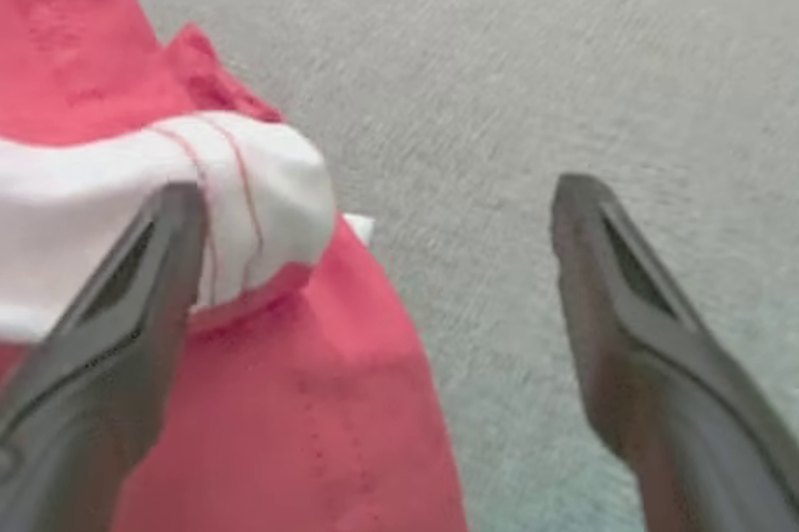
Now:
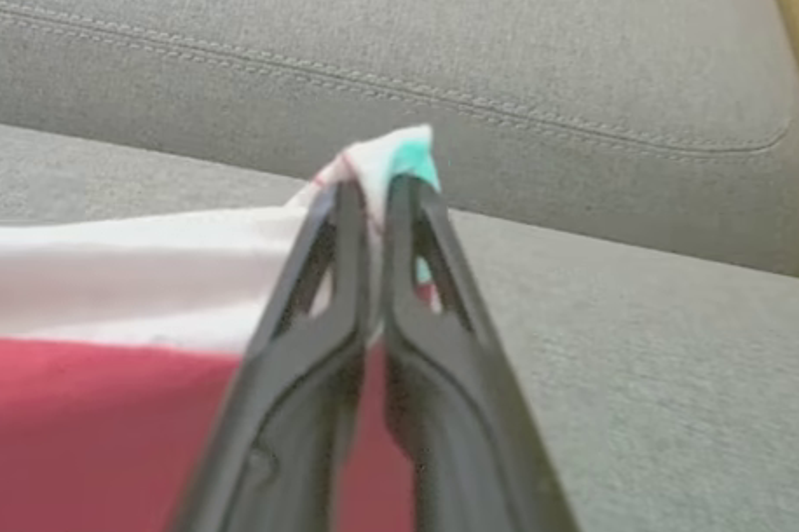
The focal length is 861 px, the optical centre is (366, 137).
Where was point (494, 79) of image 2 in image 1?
out of view
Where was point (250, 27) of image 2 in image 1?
out of view
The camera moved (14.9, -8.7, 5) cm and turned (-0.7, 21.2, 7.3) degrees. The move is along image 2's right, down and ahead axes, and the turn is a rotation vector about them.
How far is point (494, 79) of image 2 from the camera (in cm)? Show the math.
Same point in image 1: out of view, so can't triangulate
Depth by eye ≈ 42.3 cm
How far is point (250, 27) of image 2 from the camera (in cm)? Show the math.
Same point in image 1: out of view, so can't triangulate
Depth by eye ≈ 43.3 cm
